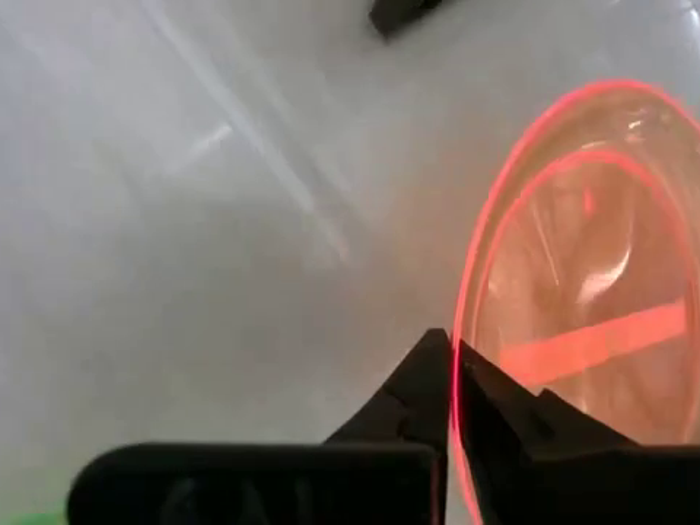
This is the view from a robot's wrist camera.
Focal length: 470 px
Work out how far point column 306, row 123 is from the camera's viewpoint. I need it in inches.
5.6 inches
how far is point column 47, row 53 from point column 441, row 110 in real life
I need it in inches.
4.3 inches
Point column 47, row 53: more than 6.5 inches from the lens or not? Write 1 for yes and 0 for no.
0
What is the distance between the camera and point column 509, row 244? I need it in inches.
6.0 inches
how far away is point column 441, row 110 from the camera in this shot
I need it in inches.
6.0 inches
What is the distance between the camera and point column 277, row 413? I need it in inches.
5.8 inches
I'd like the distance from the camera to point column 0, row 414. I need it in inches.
5.2 inches
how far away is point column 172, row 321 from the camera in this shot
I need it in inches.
5.5 inches
